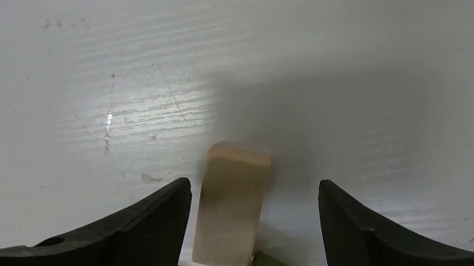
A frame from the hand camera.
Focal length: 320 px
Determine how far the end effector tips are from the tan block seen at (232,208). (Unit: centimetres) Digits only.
1.4

